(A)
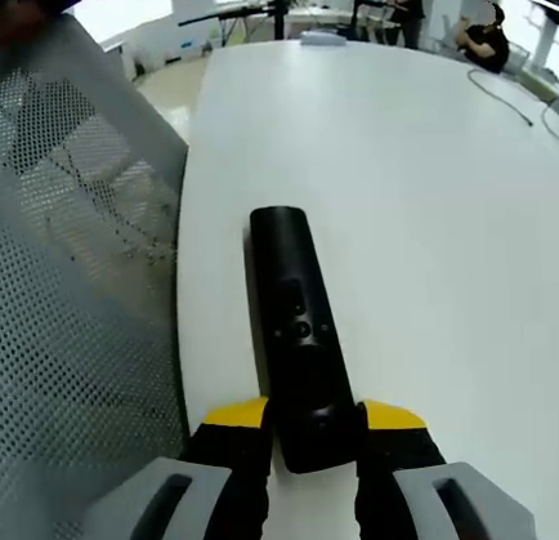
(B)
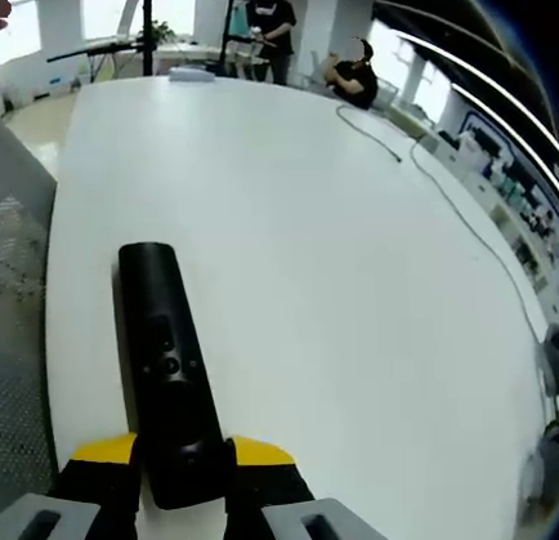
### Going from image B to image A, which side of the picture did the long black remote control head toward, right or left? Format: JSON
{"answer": "right"}

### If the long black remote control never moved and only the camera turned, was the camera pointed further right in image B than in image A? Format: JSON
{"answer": "yes"}

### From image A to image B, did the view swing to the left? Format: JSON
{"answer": "no"}

